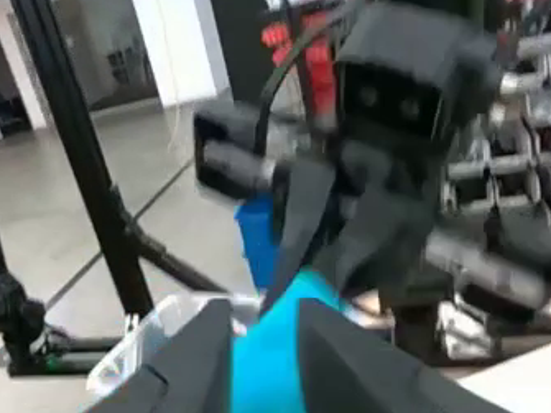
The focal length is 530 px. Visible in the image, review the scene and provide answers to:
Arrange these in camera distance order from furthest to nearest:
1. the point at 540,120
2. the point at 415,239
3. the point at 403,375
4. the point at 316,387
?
1. the point at 540,120
2. the point at 415,239
3. the point at 316,387
4. the point at 403,375

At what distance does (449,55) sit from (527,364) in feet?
0.736

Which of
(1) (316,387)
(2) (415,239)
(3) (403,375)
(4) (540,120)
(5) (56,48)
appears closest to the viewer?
(3) (403,375)

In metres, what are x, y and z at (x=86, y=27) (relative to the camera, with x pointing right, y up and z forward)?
(-1.912, 1.805, 5.200)

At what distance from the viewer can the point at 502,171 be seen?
2.210 metres

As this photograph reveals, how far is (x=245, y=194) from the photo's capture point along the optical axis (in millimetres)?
294

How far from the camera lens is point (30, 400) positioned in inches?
86.71

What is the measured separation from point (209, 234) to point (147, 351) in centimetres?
273.9

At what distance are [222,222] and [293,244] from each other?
327.5cm

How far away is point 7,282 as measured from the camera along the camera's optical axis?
2.521 feet

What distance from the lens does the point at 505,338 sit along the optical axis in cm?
68.4

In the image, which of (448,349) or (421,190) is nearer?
(421,190)

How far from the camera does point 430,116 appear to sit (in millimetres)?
238

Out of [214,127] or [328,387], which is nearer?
[328,387]

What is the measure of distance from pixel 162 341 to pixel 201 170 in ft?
1.403

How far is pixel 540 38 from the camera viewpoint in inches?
79.19

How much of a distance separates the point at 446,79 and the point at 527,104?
214.0 centimetres

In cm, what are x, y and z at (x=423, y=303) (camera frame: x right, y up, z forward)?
(17.3, -11.7, 65.4)

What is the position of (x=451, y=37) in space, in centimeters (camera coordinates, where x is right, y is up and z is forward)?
(7.0, 6.9, 22.8)

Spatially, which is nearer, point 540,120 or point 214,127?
point 214,127

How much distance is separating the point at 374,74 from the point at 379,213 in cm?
5.9

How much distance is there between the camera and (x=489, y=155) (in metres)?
2.231

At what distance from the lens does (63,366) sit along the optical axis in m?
0.838
